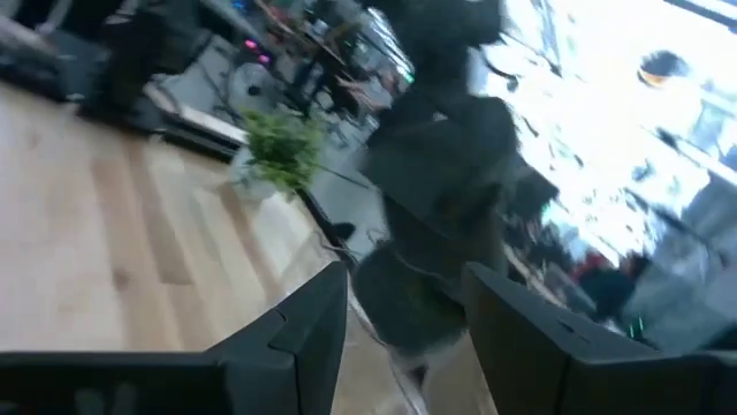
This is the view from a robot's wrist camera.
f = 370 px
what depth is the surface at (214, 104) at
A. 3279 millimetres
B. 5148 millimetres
A. 3279 millimetres
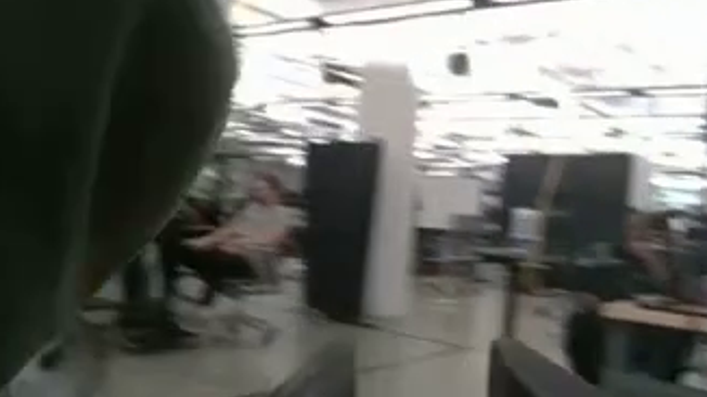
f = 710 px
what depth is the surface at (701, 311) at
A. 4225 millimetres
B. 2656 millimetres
B. 2656 millimetres
